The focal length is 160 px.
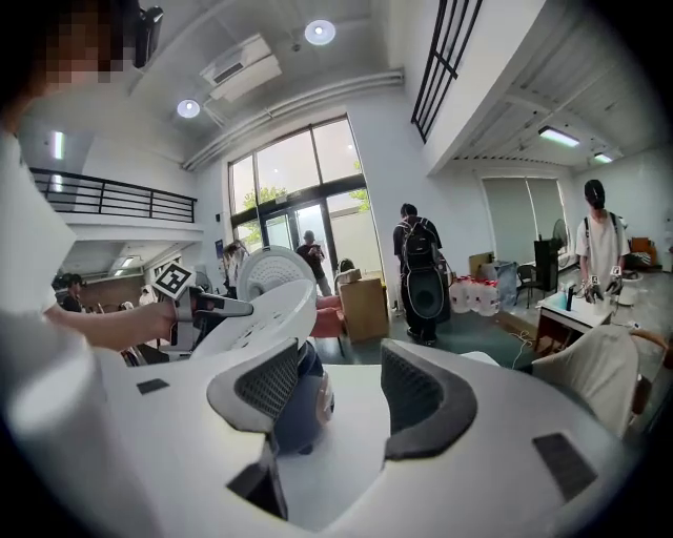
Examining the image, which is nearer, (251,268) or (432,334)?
(251,268)

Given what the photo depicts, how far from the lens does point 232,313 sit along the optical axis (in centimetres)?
25.8

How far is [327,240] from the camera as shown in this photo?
3319 mm

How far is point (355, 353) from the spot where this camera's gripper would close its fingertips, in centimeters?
195.2

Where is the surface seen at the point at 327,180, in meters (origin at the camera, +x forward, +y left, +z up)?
(3.261, 0.206, 1.831)

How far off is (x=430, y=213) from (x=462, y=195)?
2.614ft

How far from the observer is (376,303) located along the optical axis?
198.9cm

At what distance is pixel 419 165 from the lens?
2.588 m

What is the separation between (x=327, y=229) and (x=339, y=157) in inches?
66.38

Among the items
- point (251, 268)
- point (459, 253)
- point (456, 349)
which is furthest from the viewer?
point (459, 253)

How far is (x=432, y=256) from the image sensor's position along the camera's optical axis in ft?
4.401

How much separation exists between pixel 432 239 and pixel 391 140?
2623 millimetres

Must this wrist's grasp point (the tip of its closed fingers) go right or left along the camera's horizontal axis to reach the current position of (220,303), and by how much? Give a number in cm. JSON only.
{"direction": "left", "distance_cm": 20.7}

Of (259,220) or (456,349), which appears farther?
(259,220)

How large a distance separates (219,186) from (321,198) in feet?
9.592

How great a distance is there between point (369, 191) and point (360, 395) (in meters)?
3.099

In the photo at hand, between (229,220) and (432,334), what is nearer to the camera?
(432,334)

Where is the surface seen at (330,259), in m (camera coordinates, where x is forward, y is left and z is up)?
(3.333, 0.131, 0.094)

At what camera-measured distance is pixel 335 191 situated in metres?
3.213

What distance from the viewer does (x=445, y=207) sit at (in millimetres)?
2564

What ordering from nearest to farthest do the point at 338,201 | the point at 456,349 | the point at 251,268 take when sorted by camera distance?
the point at 251,268 → the point at 456,349 → the point at 338,201

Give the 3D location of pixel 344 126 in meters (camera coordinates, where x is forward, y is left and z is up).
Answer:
(3.075, -0.176, 3.238)

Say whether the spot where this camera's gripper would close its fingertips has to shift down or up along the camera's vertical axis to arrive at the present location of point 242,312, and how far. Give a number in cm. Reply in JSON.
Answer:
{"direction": "down", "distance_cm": 4.1}

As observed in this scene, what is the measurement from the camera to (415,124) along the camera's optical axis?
96.12 inches

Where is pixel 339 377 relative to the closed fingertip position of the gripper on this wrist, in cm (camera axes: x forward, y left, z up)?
(38.9, -1.5, -35.5)

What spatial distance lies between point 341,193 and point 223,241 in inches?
123.51

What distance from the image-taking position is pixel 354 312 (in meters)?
1.971
